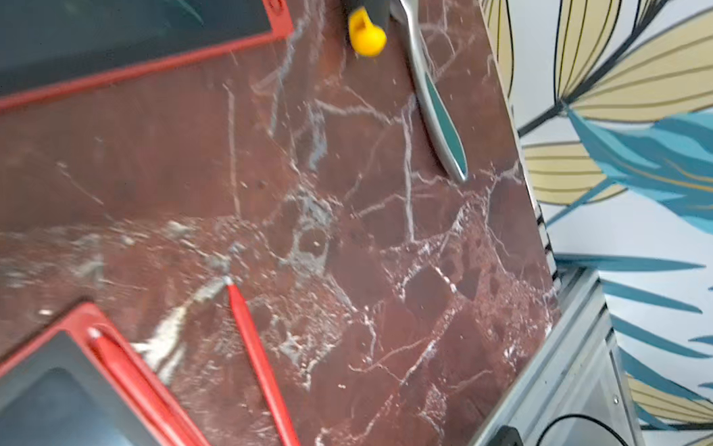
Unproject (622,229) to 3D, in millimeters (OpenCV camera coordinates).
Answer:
(260, 10, 488)

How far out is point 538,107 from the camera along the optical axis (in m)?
0.49

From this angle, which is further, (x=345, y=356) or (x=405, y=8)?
(x=405, y=8)

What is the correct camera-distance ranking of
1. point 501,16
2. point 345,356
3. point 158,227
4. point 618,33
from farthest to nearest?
point 501,16, point 618,33, point 345,356, point 158,227

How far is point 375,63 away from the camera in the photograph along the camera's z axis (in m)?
0.32

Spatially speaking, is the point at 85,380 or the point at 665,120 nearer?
the point at 85,380

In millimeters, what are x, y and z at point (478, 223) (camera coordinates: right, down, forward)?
(95, 3, 380)

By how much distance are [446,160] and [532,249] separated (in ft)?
0.49

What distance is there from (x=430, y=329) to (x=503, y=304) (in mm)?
98

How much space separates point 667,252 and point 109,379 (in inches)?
19.46

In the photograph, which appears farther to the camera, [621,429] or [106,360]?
[621,429]

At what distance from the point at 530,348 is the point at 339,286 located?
0.23 metres

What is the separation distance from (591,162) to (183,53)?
1.327 feet

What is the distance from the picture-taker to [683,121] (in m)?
0.42

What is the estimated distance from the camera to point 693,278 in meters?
0.47

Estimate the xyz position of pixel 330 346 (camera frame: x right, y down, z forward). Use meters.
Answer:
(-0.016, 0.070, 0.266)

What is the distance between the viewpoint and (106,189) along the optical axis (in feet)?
0.62

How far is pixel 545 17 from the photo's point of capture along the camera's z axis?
45.4 cm

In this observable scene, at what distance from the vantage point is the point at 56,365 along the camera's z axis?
0.17 meters

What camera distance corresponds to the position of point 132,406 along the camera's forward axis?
0.18 meters

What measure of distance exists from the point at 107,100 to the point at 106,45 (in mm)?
21

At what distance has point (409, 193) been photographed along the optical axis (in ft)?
1.07

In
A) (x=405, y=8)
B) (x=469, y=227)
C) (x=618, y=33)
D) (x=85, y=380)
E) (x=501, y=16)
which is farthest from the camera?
(x=501, y=16)
